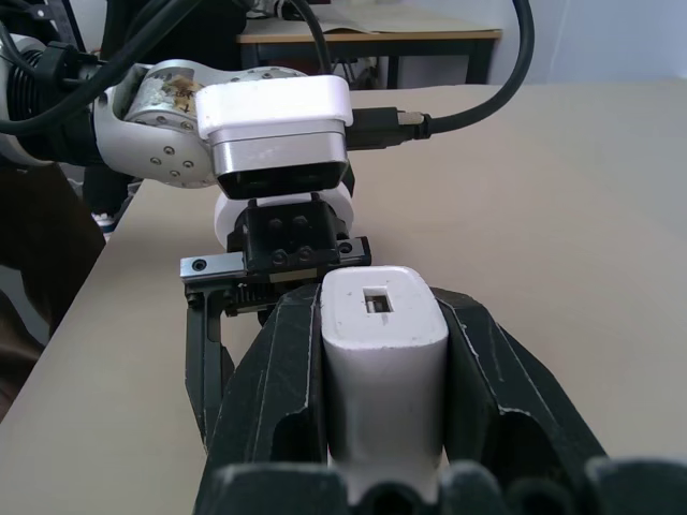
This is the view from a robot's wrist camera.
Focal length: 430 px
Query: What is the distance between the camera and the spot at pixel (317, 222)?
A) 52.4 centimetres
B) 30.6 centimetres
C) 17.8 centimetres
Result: C)
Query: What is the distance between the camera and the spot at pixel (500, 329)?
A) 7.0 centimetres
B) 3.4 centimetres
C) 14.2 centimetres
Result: A)
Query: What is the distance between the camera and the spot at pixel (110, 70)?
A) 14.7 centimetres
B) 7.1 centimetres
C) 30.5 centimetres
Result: A)
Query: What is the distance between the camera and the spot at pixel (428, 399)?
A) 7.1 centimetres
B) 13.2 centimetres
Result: A)
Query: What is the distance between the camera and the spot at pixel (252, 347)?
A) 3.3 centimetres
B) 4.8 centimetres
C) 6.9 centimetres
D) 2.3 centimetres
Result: C)
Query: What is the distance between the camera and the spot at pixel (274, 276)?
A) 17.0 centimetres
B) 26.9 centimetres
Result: A)
